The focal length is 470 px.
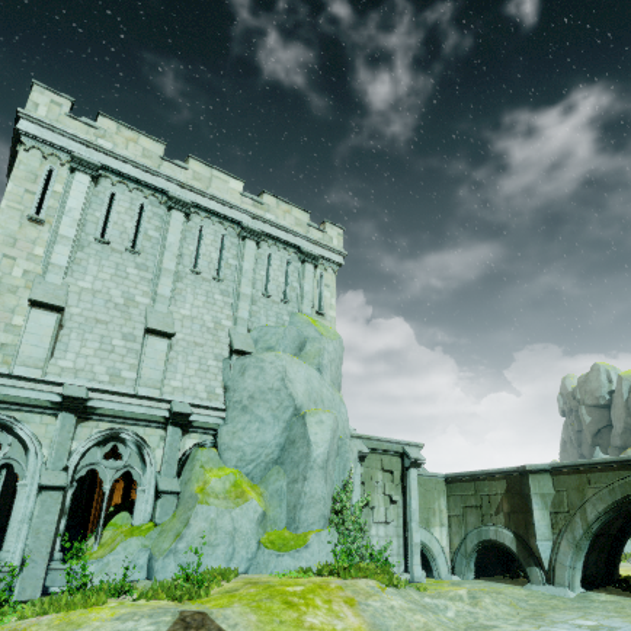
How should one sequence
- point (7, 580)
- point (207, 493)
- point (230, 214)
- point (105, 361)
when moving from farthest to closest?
point (230, 214) > point (105, 361) > point (207, 493) > point (7, 580)

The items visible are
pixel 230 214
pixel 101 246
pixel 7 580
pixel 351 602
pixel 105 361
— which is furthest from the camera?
pixel 230 214

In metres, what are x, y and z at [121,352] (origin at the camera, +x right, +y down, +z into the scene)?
(-6.50, 1.33, 16.50)

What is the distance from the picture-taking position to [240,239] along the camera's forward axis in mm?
21140

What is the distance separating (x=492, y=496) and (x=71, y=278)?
19.4 meters

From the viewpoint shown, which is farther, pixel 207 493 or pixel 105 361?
pixel 105 361

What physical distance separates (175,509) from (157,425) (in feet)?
9.33

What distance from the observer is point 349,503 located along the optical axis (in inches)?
644

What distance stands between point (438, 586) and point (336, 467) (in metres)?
7.18

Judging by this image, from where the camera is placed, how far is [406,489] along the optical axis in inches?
818

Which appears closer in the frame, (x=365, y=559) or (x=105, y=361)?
(x=105, y=361)

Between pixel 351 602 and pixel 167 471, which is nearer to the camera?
pixel 351 602

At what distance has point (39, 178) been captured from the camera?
17.4m

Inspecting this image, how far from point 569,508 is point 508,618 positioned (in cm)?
686

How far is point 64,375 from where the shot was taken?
600 inches

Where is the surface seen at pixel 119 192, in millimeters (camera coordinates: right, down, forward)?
(-7308, -4579, 18828)

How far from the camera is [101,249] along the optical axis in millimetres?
17663

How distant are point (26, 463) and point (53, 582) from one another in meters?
3.41

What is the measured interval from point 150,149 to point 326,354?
35.9 ft

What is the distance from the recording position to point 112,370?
52.8 ft

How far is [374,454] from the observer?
20.7 m

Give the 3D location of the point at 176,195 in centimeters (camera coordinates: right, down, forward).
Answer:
(-548, -475, 1973)

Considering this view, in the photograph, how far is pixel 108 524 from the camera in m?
16.0
